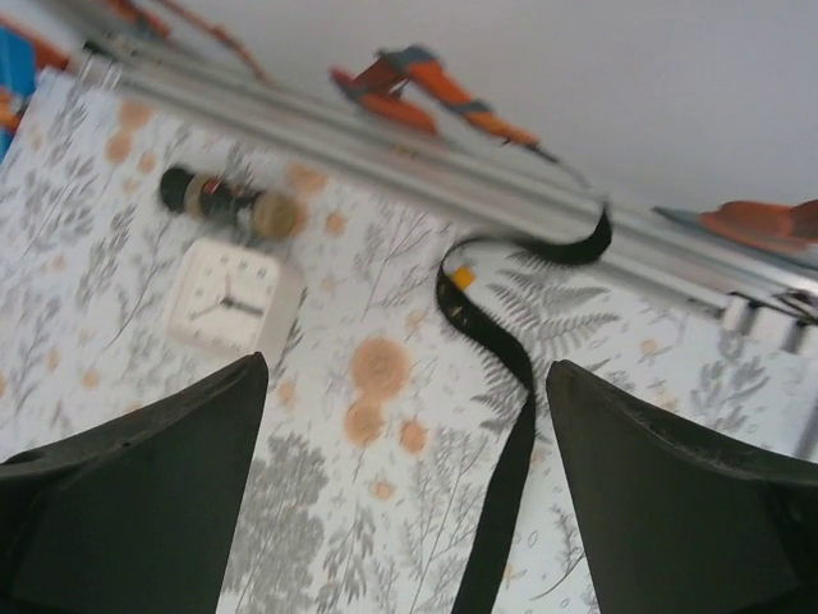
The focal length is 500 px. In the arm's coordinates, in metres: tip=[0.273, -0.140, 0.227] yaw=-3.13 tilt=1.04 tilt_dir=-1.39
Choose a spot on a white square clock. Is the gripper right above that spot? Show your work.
White square clock: pixel (234, 299)
Going straight down, the gripper lands at: (495, 375)
Offset right in the image ≈ -0.189 m
Offset up in the image ≈ 0.055 m
Image right, in the arm's axes = (cos(yaw), sin(yaw)) = (cos(-3.13), sin(-3.13)) = (-1.000, -0.012)
Image up, in the arm's axes = (-sin(yaw), cos(yaw)) = (0.012, -1.000)
Move = offset right × image right + offset up × image up = -0.189 × (-1.000, -0.012) + 0.055 × (0.012, -1.000) = (0.190, -0.053) m
Target = tip + move = (0.273, -0.140) + (0.190, -0.053) = (0.463, -0.193) m
Length of the move = √(0.190² + (-0.053)²) = 0.197 m
Lined up (within 0.02 m)? 0.197 ≥ 0.02, so no
